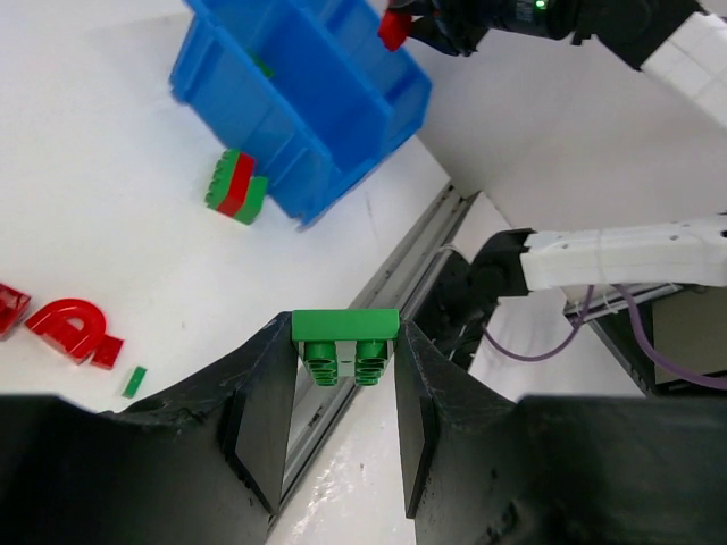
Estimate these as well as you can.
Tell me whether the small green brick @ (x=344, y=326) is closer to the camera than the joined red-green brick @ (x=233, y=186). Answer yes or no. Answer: yes
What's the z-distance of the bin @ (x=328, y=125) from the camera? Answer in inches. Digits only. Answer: 22.9
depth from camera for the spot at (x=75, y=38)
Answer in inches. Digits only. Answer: 17.5
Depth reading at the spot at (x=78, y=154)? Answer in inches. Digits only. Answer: 15.7
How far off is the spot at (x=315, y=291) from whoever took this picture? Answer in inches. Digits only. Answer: 20.0
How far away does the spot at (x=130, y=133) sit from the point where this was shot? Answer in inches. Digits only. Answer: 17.3
